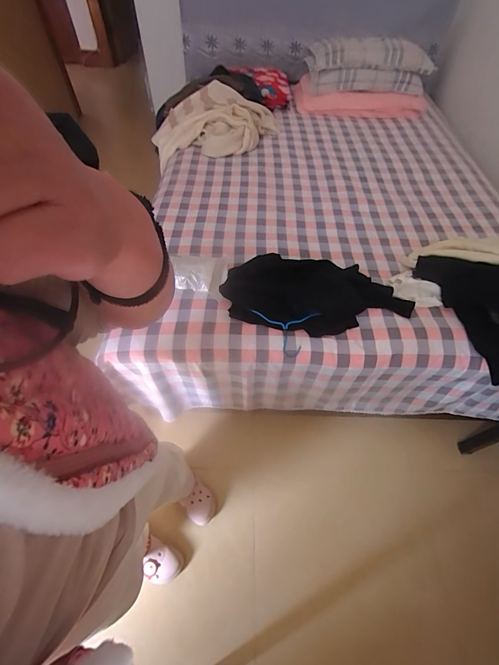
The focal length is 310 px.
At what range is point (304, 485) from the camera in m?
1.34

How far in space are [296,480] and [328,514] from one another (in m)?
0.18

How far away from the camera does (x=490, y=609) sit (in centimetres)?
105.4

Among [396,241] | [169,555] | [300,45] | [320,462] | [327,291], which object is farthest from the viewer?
[300,45]

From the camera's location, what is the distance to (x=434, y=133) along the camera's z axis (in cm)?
163.5

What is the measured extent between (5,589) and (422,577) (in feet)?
4.82

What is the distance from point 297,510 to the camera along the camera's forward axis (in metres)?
1.27

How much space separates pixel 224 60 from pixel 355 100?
35.19 inches

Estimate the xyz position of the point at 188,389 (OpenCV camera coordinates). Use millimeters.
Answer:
(-204, 193, 1047)

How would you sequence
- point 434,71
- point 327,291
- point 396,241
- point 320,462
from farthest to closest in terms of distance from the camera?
point 434,71
point 320,462
point 396,241
point 327,291

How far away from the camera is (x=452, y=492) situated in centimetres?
127.6

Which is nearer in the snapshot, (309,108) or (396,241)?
(396,241)

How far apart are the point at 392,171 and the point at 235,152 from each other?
2.446ft

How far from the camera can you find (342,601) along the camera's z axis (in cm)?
114.3

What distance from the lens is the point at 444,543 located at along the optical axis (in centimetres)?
119.7

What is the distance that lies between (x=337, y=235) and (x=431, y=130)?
107.0 cm

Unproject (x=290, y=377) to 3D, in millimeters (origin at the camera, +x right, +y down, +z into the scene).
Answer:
(129, 140, 974)

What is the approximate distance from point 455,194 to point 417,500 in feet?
4.30

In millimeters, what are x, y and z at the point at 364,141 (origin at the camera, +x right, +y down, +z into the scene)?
(583, -965, 1579)

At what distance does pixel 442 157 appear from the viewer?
1543 mm

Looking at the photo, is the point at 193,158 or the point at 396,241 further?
the point at 193,158

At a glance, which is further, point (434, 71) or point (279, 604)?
point (434, 71)

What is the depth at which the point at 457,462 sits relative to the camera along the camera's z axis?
131.1 cm
